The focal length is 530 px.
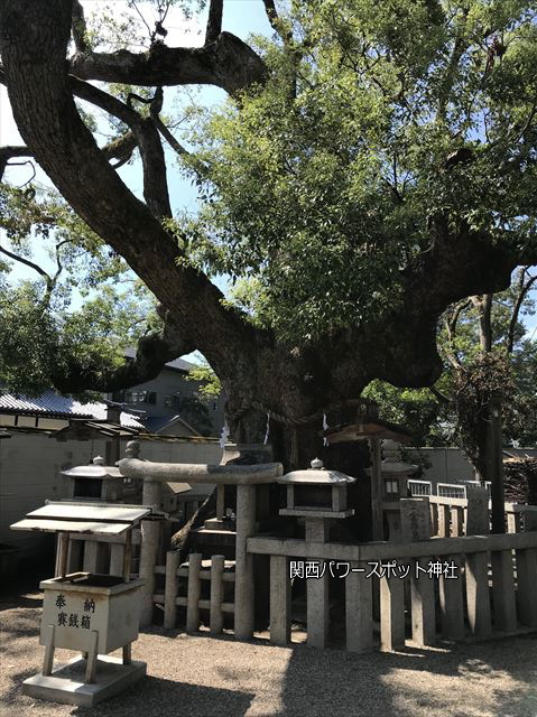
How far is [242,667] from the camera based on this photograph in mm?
4730

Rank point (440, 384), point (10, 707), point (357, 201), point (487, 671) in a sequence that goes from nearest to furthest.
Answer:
point (10, 707), point (487, 671), point (357, 201), point (440, 384)

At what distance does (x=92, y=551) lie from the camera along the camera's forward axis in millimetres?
6223

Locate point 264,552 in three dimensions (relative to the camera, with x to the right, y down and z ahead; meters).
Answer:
(-0.05, 2.04, 5.57)

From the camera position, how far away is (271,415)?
293 inches

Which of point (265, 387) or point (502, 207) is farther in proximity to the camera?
point (265, 387)

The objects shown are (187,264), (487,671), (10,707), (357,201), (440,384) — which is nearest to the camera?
(10,707)

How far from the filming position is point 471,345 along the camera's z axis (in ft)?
58.9

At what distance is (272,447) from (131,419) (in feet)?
49.2

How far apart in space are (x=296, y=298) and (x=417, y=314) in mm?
1997

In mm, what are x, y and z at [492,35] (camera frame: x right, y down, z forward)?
(3468, -5003, 8195)

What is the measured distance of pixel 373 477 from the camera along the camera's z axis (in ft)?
21.8

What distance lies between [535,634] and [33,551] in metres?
7.75

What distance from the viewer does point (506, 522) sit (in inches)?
332

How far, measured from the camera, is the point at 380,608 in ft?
18.8

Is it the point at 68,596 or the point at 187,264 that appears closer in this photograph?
the point at 68,596

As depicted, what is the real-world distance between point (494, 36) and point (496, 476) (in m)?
6.86

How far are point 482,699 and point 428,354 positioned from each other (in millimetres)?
4324

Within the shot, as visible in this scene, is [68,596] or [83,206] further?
[83,206]

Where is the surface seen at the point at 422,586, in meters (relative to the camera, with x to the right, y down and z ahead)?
(1.59, 2.36, 5.48)

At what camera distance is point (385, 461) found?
8.48 metres

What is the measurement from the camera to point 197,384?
3372 cm

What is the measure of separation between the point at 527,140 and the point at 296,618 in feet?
21.8
